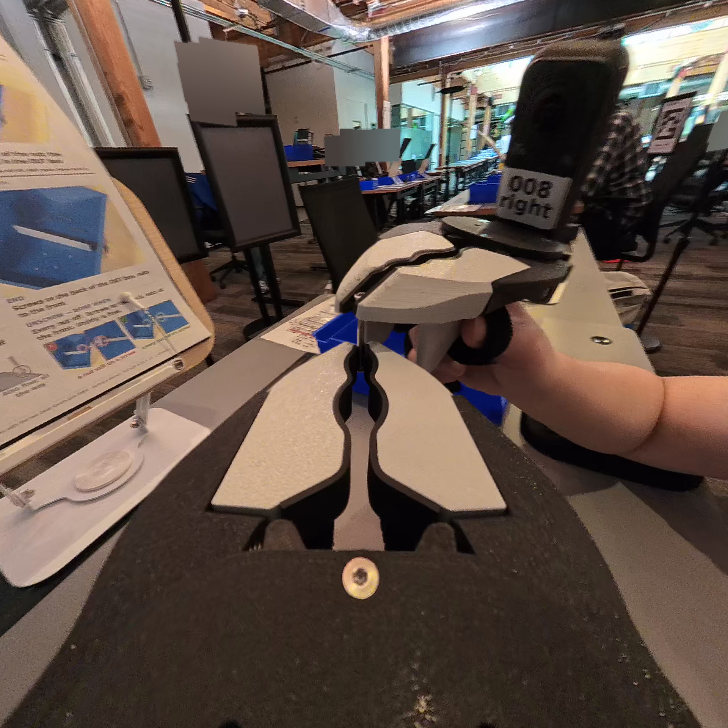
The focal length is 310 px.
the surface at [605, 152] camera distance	1.48 meters
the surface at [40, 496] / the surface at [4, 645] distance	0.17 meters
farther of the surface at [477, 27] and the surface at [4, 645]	The surface at [477, 27]
